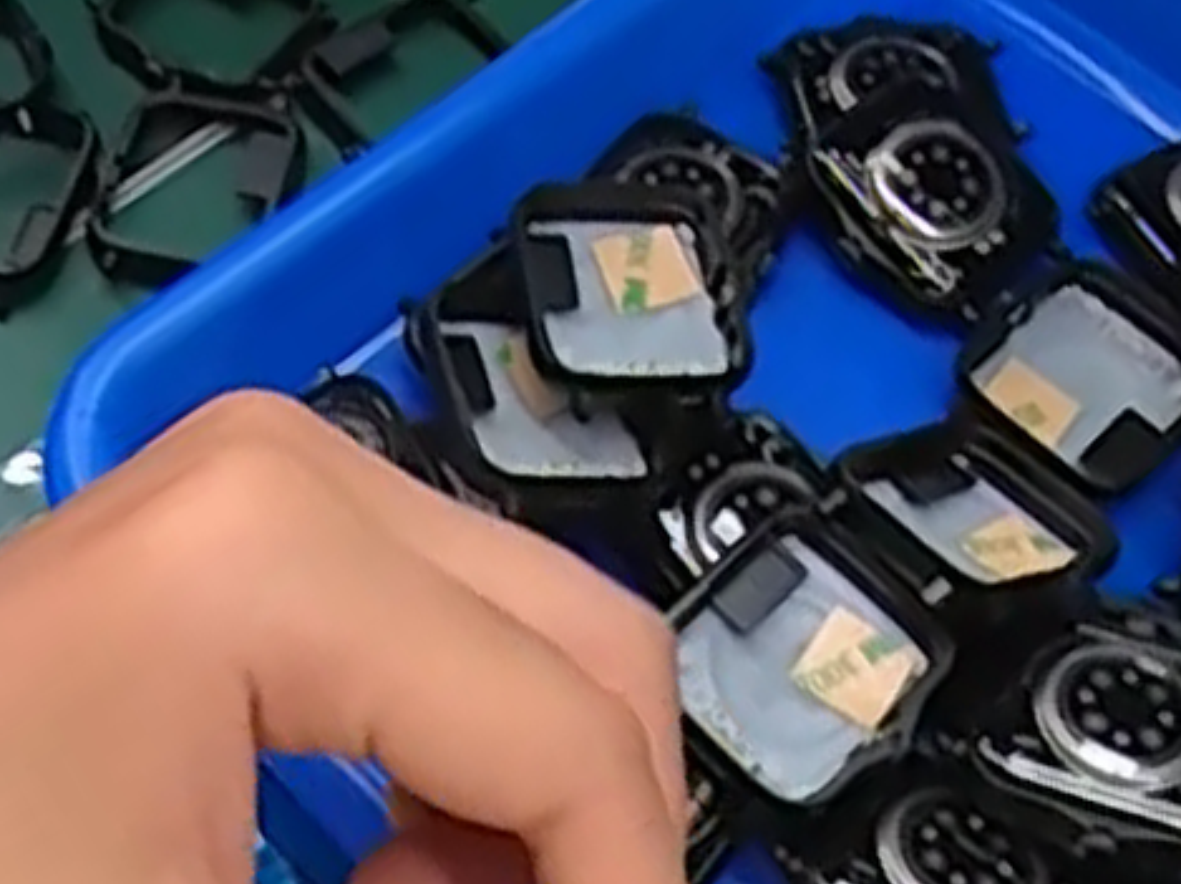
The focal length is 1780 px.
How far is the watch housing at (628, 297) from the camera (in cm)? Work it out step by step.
Edges: (521, 284), (737, 285)
Physical size ≈ 3.6 cm
Size in the image = √((737 - 521)² + (285 - 284)²) = 216 px
Distance from the camera = focal length × physical size / size in the image = 1780 × 3.6 / 216 = 29.7 cm
